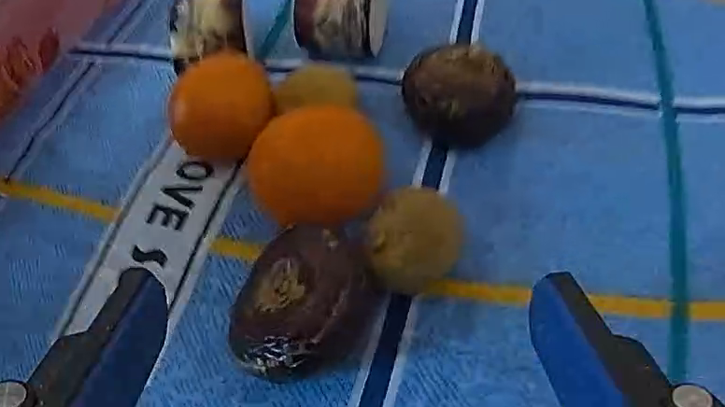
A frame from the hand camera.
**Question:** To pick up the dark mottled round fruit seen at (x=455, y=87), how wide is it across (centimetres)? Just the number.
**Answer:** 3.6

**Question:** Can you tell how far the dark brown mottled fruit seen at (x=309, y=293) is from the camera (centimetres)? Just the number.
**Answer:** 13.0

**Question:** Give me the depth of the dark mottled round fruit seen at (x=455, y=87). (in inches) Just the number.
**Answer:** 6.9

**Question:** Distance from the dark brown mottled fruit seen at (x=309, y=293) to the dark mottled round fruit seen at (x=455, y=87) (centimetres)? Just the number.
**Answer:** 8.1

